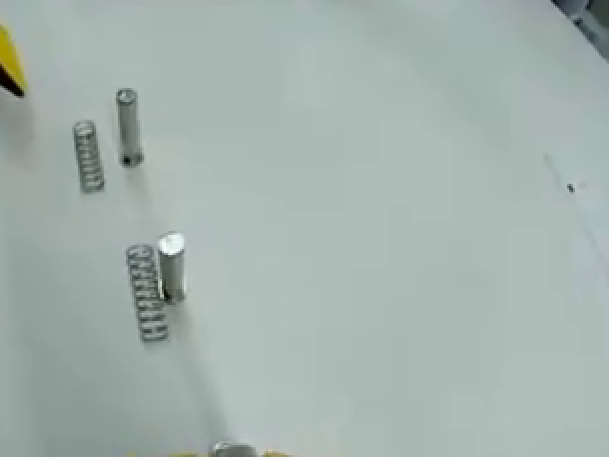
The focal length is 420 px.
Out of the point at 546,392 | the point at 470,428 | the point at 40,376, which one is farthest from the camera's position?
the point at 546,392

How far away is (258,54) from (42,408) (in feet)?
1.053

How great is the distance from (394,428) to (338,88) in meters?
0.270

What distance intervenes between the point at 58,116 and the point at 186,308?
176 millimetres

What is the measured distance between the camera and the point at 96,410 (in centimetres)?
17.9

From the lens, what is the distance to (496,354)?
26.7cm

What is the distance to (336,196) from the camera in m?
0.291

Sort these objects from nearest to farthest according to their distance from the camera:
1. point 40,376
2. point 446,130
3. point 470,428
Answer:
point 40,376 → point 470,428 → point 446,130

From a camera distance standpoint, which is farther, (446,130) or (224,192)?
(446,130)

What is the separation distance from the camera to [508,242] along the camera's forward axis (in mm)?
325

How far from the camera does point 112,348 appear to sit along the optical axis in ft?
0.649

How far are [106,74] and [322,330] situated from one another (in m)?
0.254

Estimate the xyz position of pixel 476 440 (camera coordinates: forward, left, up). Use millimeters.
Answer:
(231, -117, -128)

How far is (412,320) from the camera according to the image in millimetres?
259

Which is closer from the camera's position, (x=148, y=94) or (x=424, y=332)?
(x=424, y=332)

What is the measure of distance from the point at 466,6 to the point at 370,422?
0.618 metres

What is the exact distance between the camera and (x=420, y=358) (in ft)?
0.814

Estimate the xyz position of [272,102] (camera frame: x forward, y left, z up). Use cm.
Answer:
(32.3, 2.2, 9.9)

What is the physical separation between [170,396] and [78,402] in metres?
0.049

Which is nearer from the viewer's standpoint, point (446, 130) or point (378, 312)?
point (378, 312)

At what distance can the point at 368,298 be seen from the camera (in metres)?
0.258

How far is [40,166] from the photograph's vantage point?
24.0 centimetres

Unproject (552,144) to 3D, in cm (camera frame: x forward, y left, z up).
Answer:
(43.8, -30.1, 10.5)
